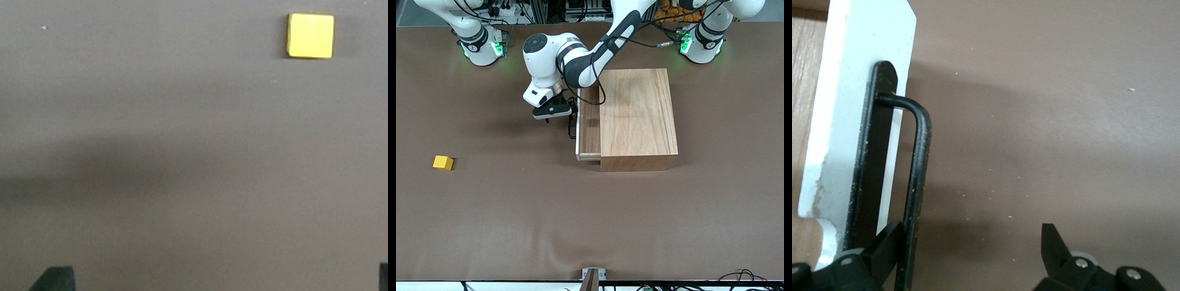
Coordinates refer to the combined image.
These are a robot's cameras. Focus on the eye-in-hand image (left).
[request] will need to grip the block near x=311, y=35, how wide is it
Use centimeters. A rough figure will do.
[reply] 6
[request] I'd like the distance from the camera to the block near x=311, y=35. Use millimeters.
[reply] 614
